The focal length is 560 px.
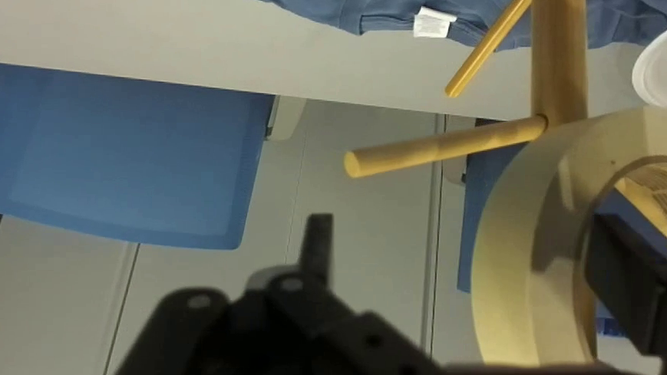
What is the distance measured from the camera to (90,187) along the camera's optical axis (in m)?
0.99

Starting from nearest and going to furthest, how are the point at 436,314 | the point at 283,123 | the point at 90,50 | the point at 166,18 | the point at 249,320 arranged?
the point at 249,320
the point at 166,18
the point at 90,50
the point at 283,123
the point at 436,314

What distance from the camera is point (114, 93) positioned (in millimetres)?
975

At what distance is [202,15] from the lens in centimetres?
60.1

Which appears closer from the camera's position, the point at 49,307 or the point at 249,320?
the point at 249,320

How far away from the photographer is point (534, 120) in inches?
9.19

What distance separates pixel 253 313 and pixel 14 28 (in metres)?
0.70

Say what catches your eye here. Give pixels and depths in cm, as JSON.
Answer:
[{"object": "tape", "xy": [510, 250], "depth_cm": 16.4}]

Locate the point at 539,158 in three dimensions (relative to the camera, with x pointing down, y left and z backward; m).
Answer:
(-0.009, -0.065, -0.175)

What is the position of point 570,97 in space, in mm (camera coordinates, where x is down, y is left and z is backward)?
(-39, -102, -238)

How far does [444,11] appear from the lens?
52.7 centimetres

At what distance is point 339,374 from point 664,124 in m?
0.15

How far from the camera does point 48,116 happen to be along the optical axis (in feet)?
3.21

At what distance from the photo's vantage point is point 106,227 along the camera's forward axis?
100.5cm

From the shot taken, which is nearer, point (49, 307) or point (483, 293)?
point (483, 293)

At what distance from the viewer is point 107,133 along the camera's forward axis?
981mm

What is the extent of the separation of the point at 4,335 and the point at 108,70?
1.31 m

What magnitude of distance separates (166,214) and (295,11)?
55.5cm
